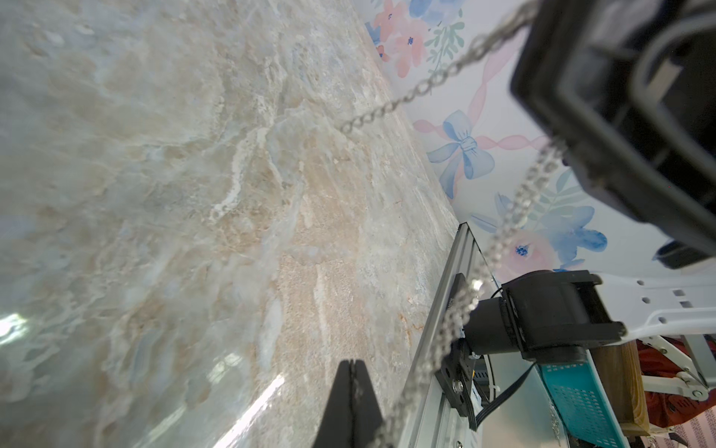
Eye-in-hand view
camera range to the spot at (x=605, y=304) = 25.2 cm
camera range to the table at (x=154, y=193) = 12.9 cm
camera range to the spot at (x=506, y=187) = 52.9 cm
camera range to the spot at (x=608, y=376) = 64.2 cm
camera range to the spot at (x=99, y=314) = 10.0 cm
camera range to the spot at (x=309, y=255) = 19.3 cm
